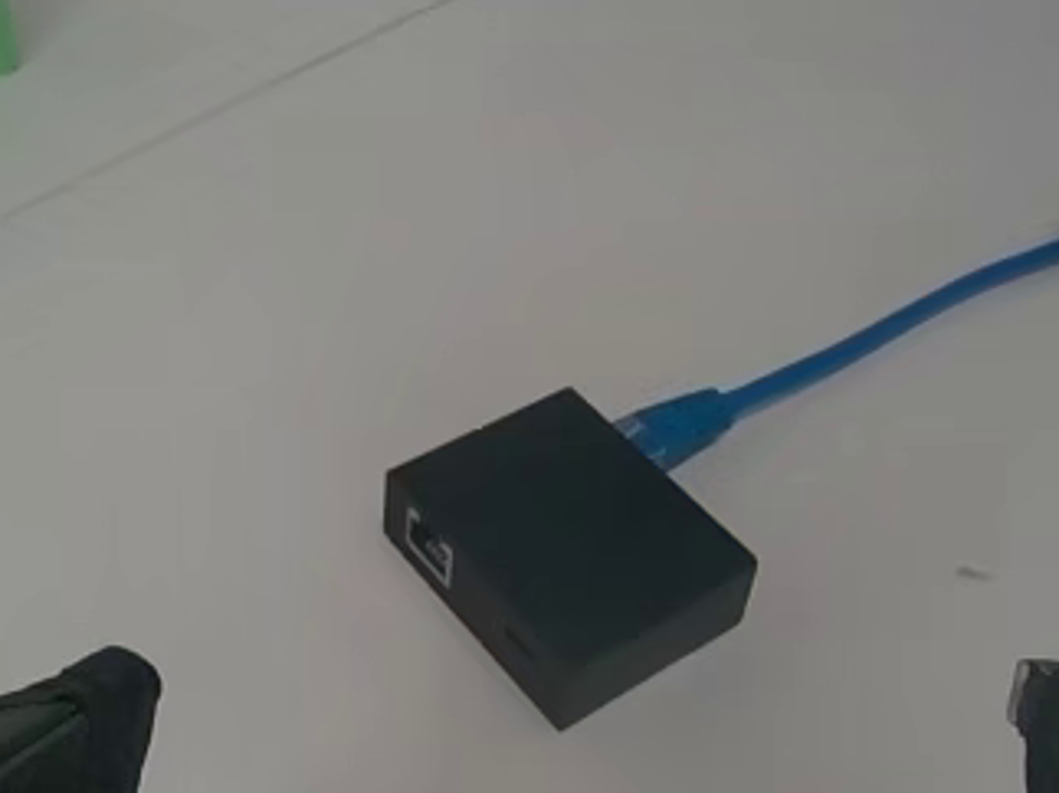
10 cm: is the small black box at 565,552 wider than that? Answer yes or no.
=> no
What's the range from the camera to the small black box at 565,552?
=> roughly 217 mm
